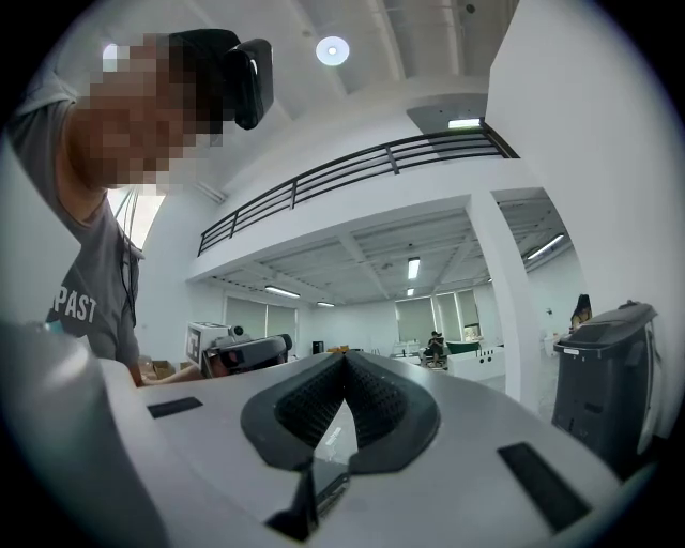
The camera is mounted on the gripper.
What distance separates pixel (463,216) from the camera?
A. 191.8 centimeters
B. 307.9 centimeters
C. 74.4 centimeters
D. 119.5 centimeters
A
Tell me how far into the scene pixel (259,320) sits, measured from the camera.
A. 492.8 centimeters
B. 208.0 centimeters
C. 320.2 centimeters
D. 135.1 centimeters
A
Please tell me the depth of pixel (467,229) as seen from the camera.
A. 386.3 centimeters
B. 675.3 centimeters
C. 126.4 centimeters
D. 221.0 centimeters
D
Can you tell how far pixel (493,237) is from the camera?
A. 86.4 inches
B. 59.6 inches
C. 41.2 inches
C
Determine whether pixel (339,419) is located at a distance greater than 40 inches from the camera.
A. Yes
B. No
A
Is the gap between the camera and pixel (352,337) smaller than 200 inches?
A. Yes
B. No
B
